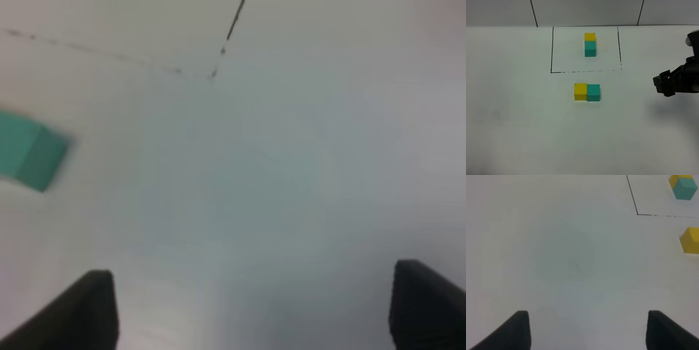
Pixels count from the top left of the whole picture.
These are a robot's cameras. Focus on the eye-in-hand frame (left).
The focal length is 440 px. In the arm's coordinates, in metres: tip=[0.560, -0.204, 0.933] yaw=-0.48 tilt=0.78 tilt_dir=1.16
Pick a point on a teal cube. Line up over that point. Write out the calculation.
Teal cube: at (31, 152)
Where the gripper would land: (247, 323)
Error right in the picture ≈ -0.137 m
Error up in the picture ≈ 0.105 m
Picture right, in the arm's axes = (cos(yaw), sin(yaw)) = (cos(-0.48), sin(-0.48)) = (0.887, -0.462)
Picture up, in the arm's axes = (-sin(yaw), cos(yaw)) = (0.462, 0.887)
Move = error right * picture right + error up * picture up = -0.137 * (0.887, -0.462) + 0.105 * (0.462, 0.887) = (-0.073, 0.156) m
New position = tip + move = (0.560, -0.204) + (-0.073, 0.156) = (0.487, -0.048) m
Distance to move = sqrt((-0.073)^2 + 0.156^2) = 0.172 m
Lined up to begin with (within 0.02 m)? 0.172 >= 0.02, so no
